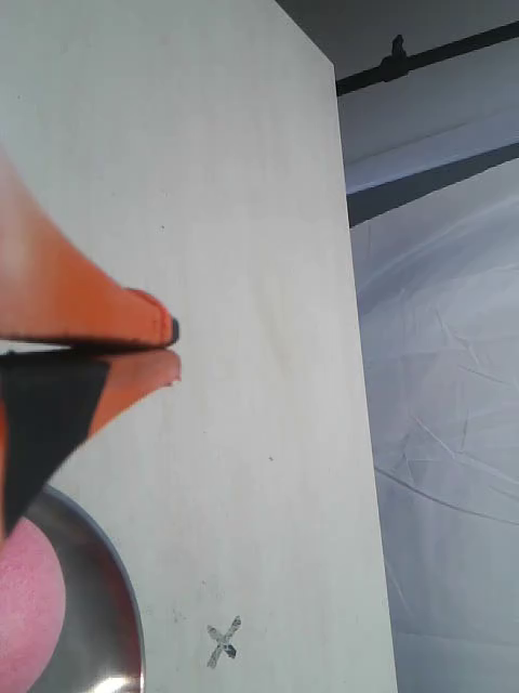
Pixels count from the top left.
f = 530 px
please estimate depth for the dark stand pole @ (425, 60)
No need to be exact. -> around 79 cm
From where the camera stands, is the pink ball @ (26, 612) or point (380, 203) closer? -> the pink ball @ (26, 612)
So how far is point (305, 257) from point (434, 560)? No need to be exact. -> around 50 cm
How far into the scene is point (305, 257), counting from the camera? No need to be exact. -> around 59 cm
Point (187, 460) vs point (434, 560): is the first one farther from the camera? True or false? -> false
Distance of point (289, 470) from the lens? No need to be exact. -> around 51 cm
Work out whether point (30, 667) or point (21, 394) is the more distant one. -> point (30, 667)
